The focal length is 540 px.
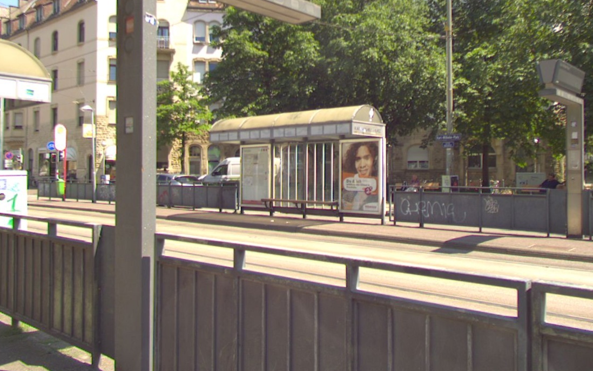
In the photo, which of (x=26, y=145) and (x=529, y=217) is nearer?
(x=529, y=217)

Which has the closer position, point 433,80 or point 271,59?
point 433,80

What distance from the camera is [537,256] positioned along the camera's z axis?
9.20 meters

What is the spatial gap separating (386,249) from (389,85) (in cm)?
1368

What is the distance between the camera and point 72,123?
46032mm

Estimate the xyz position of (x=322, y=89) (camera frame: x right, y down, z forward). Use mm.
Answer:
(1346, -4808, 27485)

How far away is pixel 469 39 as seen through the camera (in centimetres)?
2593

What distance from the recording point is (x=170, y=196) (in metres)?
19.4

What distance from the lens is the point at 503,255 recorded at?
9509 mm

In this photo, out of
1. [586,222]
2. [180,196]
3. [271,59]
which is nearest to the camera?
[586,222]

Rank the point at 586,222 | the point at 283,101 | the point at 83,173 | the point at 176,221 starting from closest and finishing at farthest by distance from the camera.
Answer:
the point at 586,222
the point at 176,221
the point at 283,101
the point at 83,173

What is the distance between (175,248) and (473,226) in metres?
6.40

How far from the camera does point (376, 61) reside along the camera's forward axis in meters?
21.9

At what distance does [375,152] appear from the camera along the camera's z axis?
13.5m

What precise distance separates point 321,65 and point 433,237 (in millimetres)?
16121

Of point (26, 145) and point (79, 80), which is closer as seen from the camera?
point (79, 80)

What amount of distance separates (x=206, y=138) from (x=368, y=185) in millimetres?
33489

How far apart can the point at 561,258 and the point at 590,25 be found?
11.7 meters

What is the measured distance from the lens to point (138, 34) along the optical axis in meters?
3.15

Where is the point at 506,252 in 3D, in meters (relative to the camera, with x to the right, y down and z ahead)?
(3.69, 1.14, 9.59)

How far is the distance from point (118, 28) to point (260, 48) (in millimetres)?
26401

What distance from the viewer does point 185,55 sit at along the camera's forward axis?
45.1 m

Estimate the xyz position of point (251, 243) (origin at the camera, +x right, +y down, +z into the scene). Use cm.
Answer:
(-93, 116, 1134)
